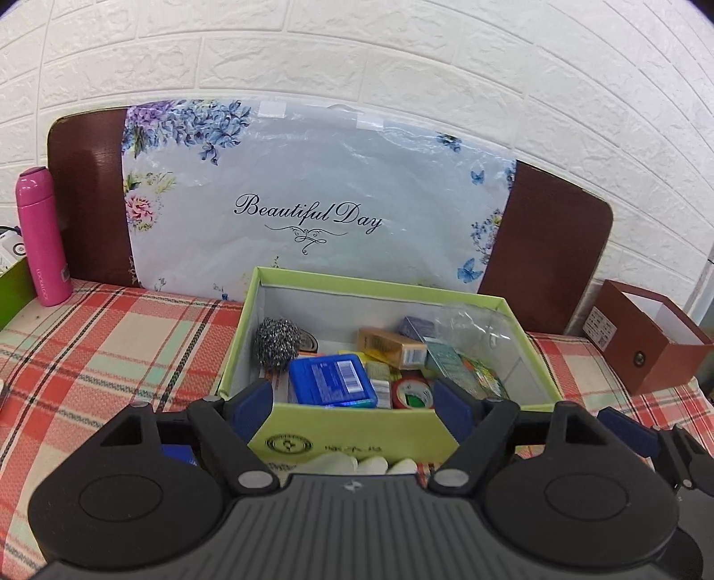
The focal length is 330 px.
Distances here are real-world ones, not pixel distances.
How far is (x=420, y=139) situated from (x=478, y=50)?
0.144m

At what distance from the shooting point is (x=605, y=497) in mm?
43

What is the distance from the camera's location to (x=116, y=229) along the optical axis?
359 millimetres

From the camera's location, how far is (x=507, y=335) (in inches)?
13.25

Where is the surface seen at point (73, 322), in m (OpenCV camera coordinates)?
(-0.356, 0.026, 0.312)

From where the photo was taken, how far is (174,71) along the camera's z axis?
27.9cm

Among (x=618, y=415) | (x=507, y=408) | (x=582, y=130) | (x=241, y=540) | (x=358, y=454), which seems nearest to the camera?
(x=241, y=540)

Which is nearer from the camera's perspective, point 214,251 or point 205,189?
point 205,189

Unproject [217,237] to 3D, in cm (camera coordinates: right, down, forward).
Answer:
(-16.5, -8.0, 37.7)

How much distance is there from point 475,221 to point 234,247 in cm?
30.0

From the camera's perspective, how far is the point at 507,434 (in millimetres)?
77

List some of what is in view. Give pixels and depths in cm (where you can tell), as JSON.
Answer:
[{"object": "white brick wall", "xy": [402, 58], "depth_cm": 29.5}, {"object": "pink bottle", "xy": [40, 237]}]

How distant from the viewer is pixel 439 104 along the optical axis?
32.6cm

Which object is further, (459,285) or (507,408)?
(459,285)

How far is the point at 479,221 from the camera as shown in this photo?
383 millimetres

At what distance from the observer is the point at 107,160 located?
12.11 inches

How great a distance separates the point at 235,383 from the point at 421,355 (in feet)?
0.553

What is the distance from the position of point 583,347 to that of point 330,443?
45.6 centimetres
